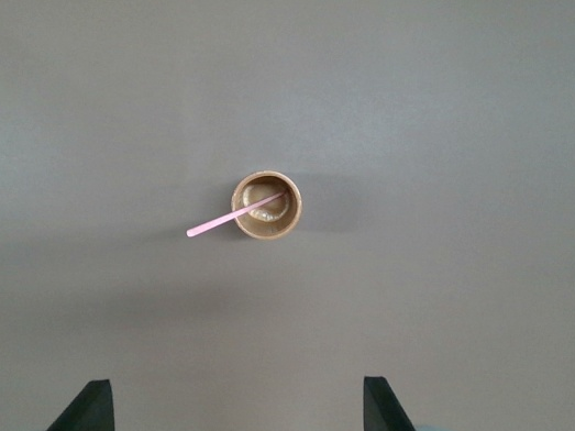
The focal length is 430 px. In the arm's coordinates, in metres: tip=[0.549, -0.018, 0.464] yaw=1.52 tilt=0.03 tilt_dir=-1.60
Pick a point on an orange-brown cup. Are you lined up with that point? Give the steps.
Orange-brown cup: at (269, 222)
Spot straight below the gripper: (266, 234)
Error right in the picture ≈ 0.006 m
Error up in the picture ≈ 0.022 m
Picture right, in the arm's axes = (cos(yaw), sin(yaw)) = (cos(1.52), sin(1.52)) = (0.051, 0.999)
Picture up, in the arm's axes = (-sin(yaw), cos(yaw)) = (-0.999, 0.051)
Move = error right × picture right + error up × picture up = 0.006 × (0.051, 0.999) + 0.022 × (-0.999, 0.051) = (-0.022, 0.007) m
New position = tip + move = (0.549, -0.018) + (-0.022, 0.007) = (0.527, -0.011) m
Length of the move = √((-0.022)² + 0.007²) = 0.023 m
Lined up (within 0.02 m)? 0.023 ≥ 0.02, so no
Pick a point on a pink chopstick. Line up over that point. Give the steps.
Pink chopstick: at (231, 217)
Spot straight below the gripper: (266, 234)
Error right in the picture ≈ -0.036 m
Error up in the picture ≈ 0.037 m
Picture right, in the arm's axes = (cos(yaw), sin(yaw)) = (cos(1.52), sin(1.52)) = (0.051, 0.999)
Picture up, in the arm's axes = (-sin(yaw), cos(yaw)) = (-0.999, 0.051)
Move = error right × picture right + error up × picture up = -0.036 × (0.051, 0.999) + 0.037 × (-0.999, 0.051) = (-0.039, -0.034) m
New position = tip + move = (0.549, -0.018) + (-0.039, -0.034) = (0.510, -0.052) m
Length of the move = √((-0.039)² + (-0.034)²) = 0.052 m
Already lined up (within 0.02 m)? 0.052 ≥ 0.02, so no
